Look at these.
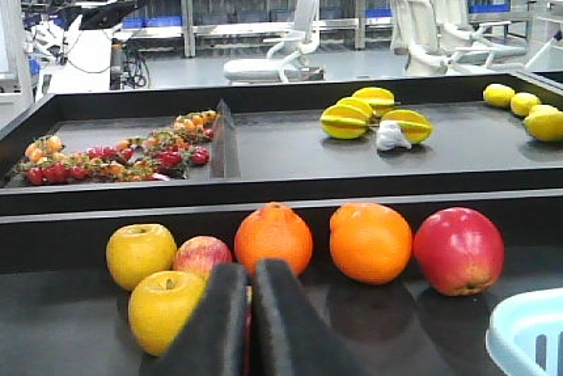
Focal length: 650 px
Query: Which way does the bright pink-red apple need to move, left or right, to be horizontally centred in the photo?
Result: Left
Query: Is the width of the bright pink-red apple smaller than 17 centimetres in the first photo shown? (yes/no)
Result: Yes
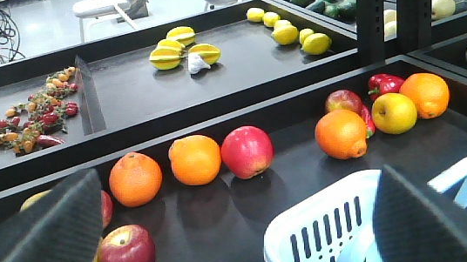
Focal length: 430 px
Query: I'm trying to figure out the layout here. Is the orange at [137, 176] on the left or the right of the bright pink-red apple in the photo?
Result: Left
